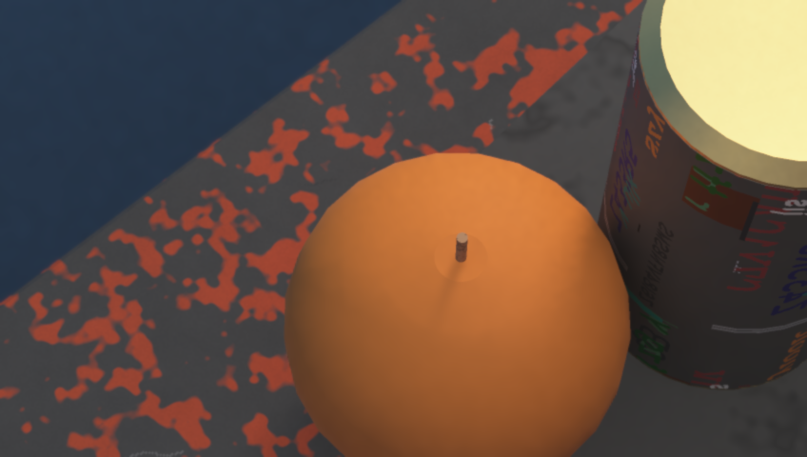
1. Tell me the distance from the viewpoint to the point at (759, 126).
~0.383 m
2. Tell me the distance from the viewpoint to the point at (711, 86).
~0.387 m
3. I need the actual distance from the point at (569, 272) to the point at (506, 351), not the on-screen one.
~0.025 m
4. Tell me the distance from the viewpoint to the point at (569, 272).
~0.425 m
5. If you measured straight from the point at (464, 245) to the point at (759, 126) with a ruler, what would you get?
~0.070 m
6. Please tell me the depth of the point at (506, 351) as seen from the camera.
~0.416 m
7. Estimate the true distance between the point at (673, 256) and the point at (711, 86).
~0.055 m
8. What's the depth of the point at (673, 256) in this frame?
~0.429 m
